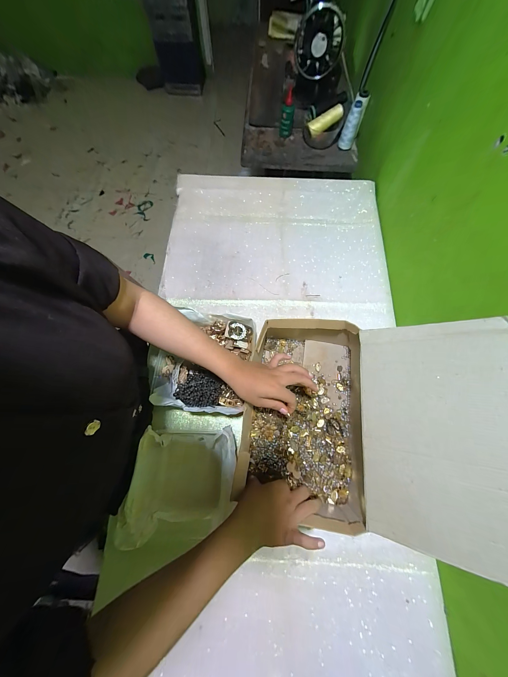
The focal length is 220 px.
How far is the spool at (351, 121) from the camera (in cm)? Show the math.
Endpoints: (363, 91), (342, 150)
Physical size ~ 19.8 cm
Size in the image = sqrt((363 - 342)**2 + (150 - 91)**2) = 63 px
Depth = focal length * physical size / size in the image = 220 * 19.8 / 63 = 69.1 cm
